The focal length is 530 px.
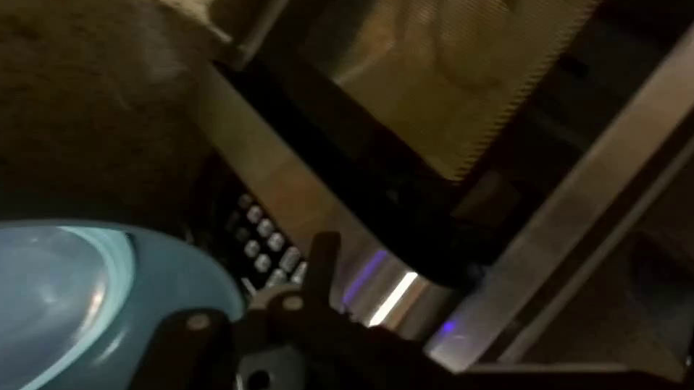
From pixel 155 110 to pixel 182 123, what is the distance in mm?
24

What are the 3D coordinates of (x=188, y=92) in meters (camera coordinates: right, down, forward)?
(-0.117, -0.076, 0.405)

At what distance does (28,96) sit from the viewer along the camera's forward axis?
344 millimetres

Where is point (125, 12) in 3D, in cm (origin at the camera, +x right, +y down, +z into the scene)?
(-13.8, -11.5, 34.7)

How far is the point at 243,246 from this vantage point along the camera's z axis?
0.37m

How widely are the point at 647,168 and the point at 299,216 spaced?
0.507 ft

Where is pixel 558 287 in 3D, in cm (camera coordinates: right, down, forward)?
(9.6, 4.2, 23.4)

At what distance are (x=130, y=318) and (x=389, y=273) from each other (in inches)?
11.90

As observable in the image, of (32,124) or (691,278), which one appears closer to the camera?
(691,278)

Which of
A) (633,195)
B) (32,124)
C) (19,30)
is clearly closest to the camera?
(633,195)

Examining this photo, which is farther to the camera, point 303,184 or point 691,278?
point 303,184

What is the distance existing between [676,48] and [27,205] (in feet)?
0.99

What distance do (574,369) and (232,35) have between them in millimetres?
361

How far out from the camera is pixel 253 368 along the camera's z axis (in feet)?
0.37

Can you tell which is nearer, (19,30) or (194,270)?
(19,30)

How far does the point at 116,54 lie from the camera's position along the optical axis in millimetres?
358

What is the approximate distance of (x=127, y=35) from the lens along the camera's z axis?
1.165ft

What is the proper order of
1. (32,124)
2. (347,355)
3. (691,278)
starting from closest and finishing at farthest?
(347,355) < (691,278) < (32,124)

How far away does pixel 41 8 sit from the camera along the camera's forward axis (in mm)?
319

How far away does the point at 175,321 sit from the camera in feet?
0.35

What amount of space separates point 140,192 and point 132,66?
4.20 inches

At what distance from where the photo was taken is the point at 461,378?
0.08 m

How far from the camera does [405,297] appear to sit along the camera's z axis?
0.22m
